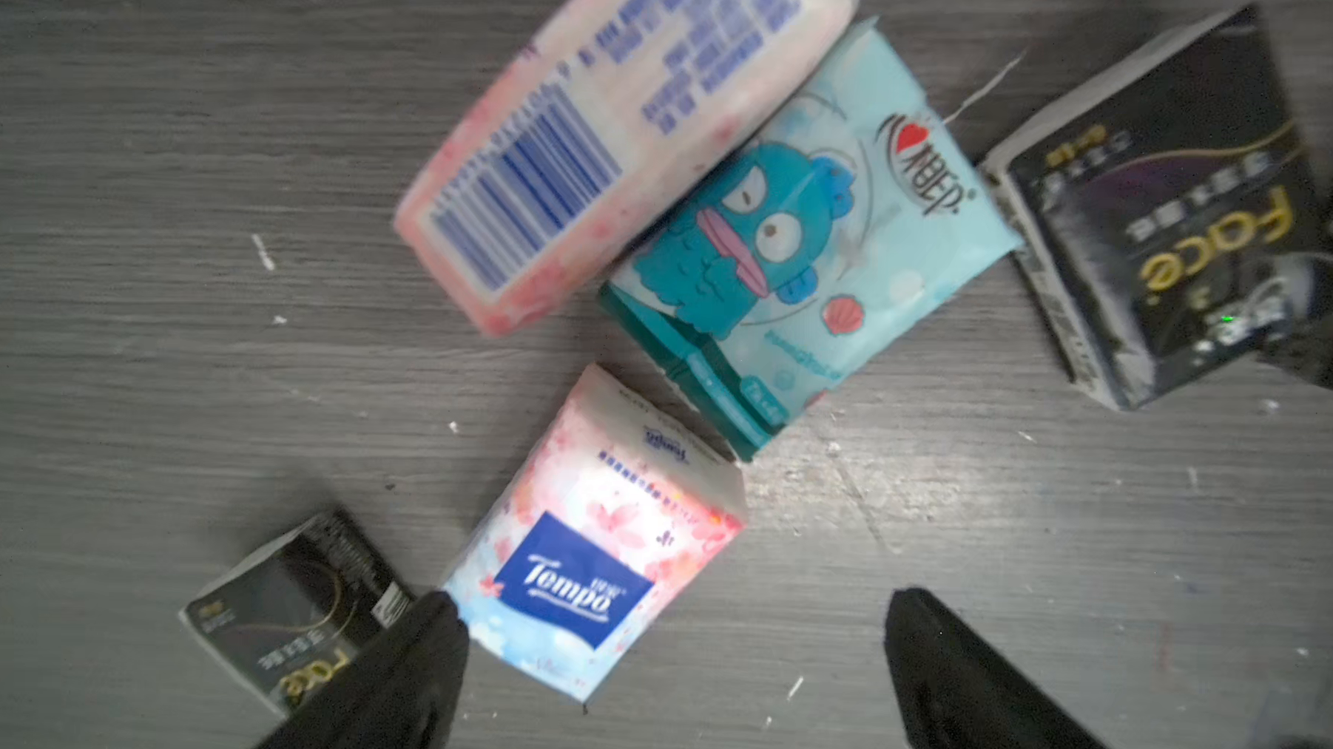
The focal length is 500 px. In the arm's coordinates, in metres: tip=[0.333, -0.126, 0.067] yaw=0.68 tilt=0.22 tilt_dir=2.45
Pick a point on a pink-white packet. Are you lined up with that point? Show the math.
Pink-white packet: at (598, 565)
Spot straight below the gripper: (669, 533)
Error right in the picture ≈ -0.018 m
Error up in the picture ≈ -0.009 m
Picture right, in the arm's axes = (cos(yaw), sin(yaw)) = (cos(0.68), sin(0.68)) = (0.778, 0.629)
Picture up, in the arm's axes = (-sin(yaw), cos(yaw)) = (-0.629, 0.778)
Move = error right * picture right + error up * picture up = -0.018 * (0.778, 0.629) + (-0.009) * (-0.629, 0.778) = (-0.008, -0.018) m
Goal = tip + move = (0.333, -0.126) + (-0.008, -0.018) = (0.325, -0.144) m
Distance to move = sqrt((-0.008)^2 + (-0.018)^2) = 0.01970 m
Lined up (within 0.02 m)? 0.01970 < 0.02, so yes
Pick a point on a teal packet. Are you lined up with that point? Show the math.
Teal packet: at (788, 242)
Spot straight below the gripper: (669, 533)
Error right in the picture ≈ 0.024 m
Error up in the picture ≈ 0.065 m
Picture right, in the arm's axes = (cos(yaw), sin(yaw)) = (cos(0.68), sin(0.68)) = (0.778, 0.629)
Picture up, in the arm's axes = (-sin(yaw), cos(yaw)) = (-0.629, 0.778)
Move = error right * picture right + error up * picture up = 0.024 * (0.778, 0.629) + 0.065 * (-0.629, 0.778) = (-0.022, 0.066) m
Goal = tip + move = (0.333, -0.126) + (-0.022, 0.066) = (0.311, -0.060) m
Distance to move = sqrt((-0.022)^2 + 0.066^2) = 0.070 m
Lined up (within 0.02 m)? 0.070 >= 0.02, so no
